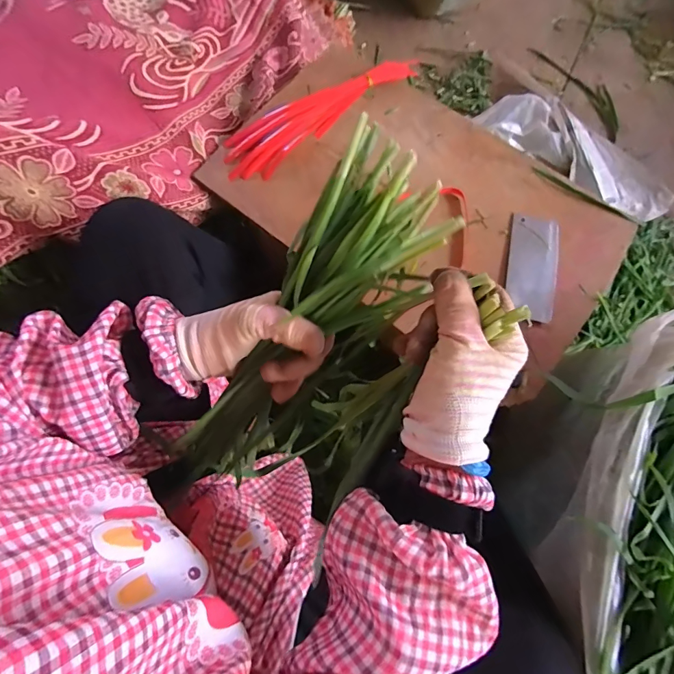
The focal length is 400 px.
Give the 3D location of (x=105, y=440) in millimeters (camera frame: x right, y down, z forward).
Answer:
(-189, 85, 324)

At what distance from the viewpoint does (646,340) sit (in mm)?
468

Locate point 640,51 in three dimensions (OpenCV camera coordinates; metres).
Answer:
(0.823, -0.774, 1.071)

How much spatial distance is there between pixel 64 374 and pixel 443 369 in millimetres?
279

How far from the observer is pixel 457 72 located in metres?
1.056

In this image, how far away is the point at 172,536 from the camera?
302 millimetres

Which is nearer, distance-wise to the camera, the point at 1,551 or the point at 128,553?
the point at 1,551

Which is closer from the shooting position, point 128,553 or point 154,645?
point 154,645

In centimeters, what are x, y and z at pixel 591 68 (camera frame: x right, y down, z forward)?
(68.2, -71.9, 106.1)

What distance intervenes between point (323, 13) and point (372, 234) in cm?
102.1

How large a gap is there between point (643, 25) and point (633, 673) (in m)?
1.475

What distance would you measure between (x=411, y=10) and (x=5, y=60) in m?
1.000

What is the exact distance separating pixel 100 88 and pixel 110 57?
0.064 metres

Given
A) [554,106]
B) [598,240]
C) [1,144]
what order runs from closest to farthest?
[1,144] < [598,240] < [554,106]

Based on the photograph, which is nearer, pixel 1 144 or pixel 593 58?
pixel 1 144

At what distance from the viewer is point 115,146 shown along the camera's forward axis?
58.1 cm

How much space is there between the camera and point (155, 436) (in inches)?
16.80

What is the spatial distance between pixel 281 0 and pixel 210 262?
0.545 meters

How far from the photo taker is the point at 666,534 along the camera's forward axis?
1.288 feet

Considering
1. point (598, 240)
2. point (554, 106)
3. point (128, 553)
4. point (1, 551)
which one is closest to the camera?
point (1, 551)

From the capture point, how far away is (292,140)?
634 mm

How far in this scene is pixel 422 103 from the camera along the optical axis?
0.681m

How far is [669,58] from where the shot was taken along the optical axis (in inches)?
41.39
